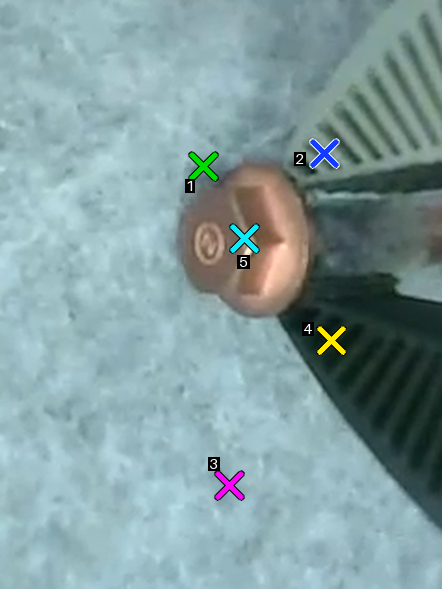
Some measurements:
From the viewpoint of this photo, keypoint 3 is 12.5 centimetres away.
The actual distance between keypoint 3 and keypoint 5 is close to 3.8 centimetres.
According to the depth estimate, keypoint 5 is 10.9 centimetres from the camera.
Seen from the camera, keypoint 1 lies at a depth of 11.6 centimetres.
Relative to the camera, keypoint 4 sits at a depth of 11.4 centimetres.
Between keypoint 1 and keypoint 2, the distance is 1.7 centimetres.
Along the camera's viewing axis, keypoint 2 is 11.2 centimetres out.
